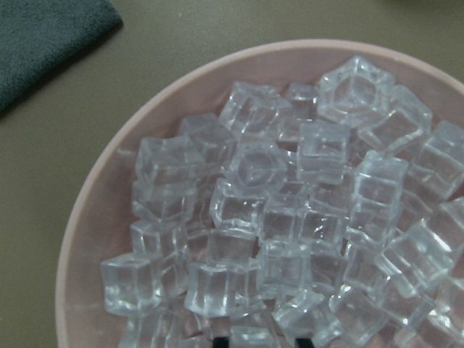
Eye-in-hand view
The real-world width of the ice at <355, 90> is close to 29 millimetres.
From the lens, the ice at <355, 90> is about 141 millimetres away.
